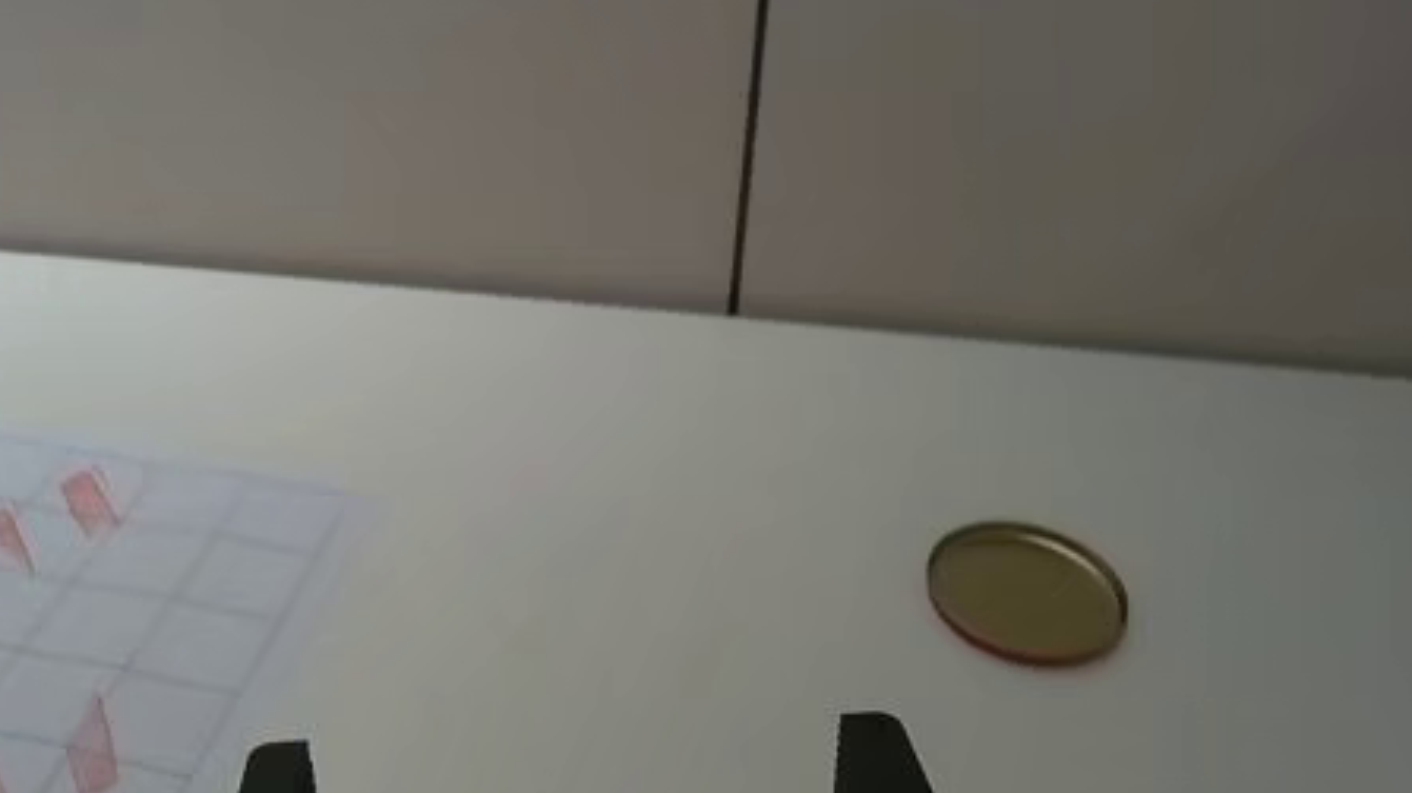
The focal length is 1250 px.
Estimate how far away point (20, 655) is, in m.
0.40
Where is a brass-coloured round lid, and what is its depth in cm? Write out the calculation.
Position in the image: (1021, 589)
Endpoints: (928, 561), (1123, 626)
Span in the image = √((1123 - 928)² + (626 - 561)²) = 206 px
Real span ≈ 6.4 cm
Depth = focal length · real span / span in the image = 1250 · 6.4 / 206 = 38.8 cm
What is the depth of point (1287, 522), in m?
0.44
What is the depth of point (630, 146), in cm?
50.9
